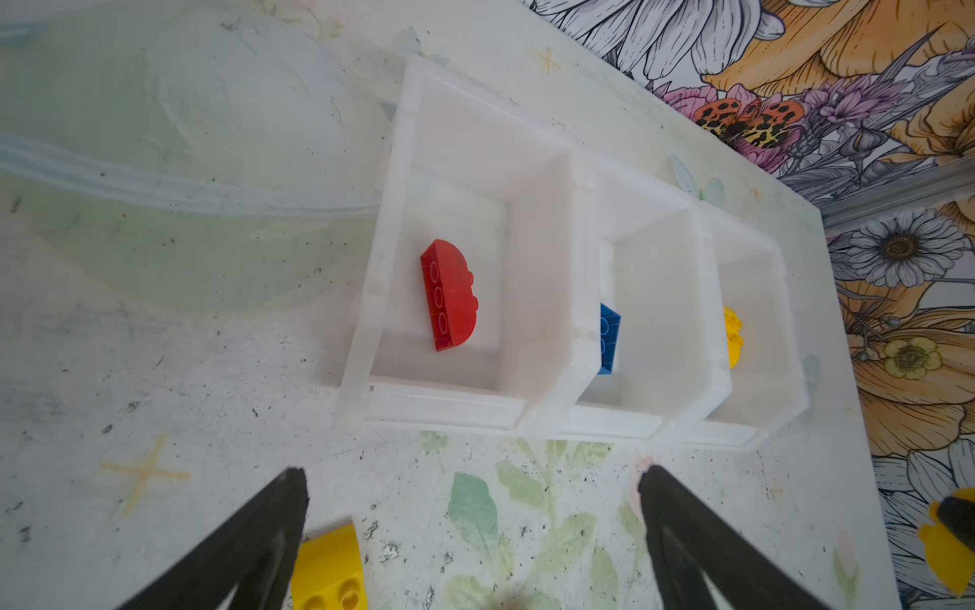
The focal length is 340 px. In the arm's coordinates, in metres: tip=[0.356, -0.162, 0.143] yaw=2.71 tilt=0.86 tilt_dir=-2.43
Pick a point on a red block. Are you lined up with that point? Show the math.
Red block: pixel (448, 280)
Going straight down, the gripper lands at: (377, 446)
Offset right in the image ≈ 0.029 m
Offset up in the image ≈ 0.090 m
Image right, in the arm's axes = (cos(yaw), sin(yaw)) = (cos(2.71), sin(2.71)) = (-0.908, 0.418)
Image up, in the arm's axes = (-sin(yaw), cos(yaw)) = (-0.418, -0.908)
Move = offset right × image right + offset up × image up = 0.029 × (-0.908, 0.418) + 0.090 × (-0.418, -0.908) = (-0.064, -0.070) m
Target = tip + move = (0.356, -0.162) + (-0.064, -0.070) = (0.292, -0.232) m
Distance to move = √((-0.064)² + (-0.070)²) = 0.095 m
Lined up (within 0.02 m)? 0.095 ≥ 0.02, so no
